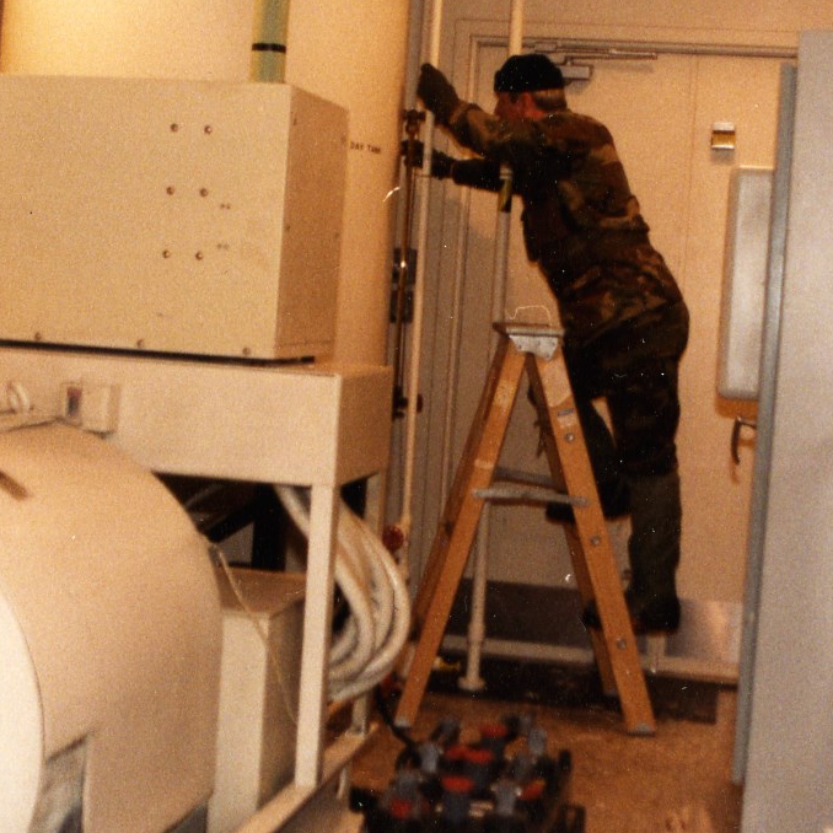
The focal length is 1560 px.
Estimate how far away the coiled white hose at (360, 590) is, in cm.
287.5
